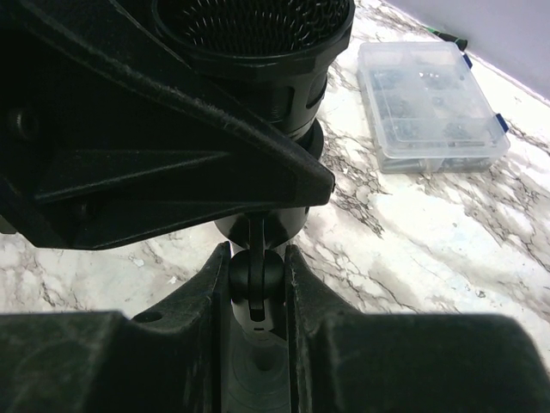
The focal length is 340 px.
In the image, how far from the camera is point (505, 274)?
0.32 metres

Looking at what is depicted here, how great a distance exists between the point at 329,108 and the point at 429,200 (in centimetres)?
17.8

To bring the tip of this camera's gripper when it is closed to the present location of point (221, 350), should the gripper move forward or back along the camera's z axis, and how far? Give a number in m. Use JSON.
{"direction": "back", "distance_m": 0.053}

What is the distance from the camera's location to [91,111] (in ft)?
0.24

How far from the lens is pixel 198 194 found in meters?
0.10

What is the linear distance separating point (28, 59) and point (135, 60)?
2.1 cm

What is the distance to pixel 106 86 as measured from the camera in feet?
0.23

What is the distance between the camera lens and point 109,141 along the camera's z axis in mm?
81

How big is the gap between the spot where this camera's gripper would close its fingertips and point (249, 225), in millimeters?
29

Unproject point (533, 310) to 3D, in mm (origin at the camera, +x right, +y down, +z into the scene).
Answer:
(231, 92, 301)

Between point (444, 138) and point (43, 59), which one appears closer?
point (43, 59)

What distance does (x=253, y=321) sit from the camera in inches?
5.08

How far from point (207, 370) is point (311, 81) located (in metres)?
0.07

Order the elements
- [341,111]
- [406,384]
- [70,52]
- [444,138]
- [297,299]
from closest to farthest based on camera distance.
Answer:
[406,384] → [70,52] → [297,299] → [444,138] → [341,111]

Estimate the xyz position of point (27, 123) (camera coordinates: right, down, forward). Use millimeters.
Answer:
(-55, -19, 72)

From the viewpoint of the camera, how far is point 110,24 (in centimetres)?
6.1

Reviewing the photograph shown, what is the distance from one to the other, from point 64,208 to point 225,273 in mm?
52

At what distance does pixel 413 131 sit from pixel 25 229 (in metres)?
0.37

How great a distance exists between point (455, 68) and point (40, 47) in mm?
485

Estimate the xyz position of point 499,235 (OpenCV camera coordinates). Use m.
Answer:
(0.229, 0.027, 0.343)

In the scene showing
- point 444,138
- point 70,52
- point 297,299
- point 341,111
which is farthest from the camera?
point 341,111

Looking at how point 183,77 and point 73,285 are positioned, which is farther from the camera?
point 73,285

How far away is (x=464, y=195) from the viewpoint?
1.218 ft

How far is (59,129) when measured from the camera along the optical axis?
78mm

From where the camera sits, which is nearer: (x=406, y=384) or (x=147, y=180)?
(x=406, y=384)

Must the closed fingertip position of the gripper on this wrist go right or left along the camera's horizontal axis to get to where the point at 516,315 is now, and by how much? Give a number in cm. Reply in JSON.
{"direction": "right", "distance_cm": 2.9}

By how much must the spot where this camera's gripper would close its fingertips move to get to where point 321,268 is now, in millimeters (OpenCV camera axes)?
(49, 38, 177)
